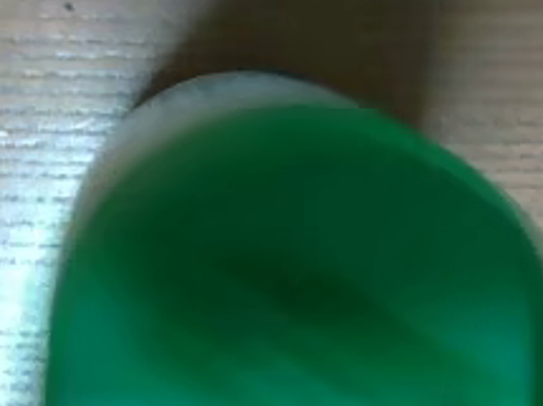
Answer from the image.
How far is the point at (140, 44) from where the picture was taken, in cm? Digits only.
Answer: 17.1
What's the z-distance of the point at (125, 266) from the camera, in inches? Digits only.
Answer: 3.6
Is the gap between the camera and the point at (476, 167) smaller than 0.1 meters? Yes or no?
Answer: no
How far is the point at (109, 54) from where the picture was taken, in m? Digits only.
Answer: 0.172
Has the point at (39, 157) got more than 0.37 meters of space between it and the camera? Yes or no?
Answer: no
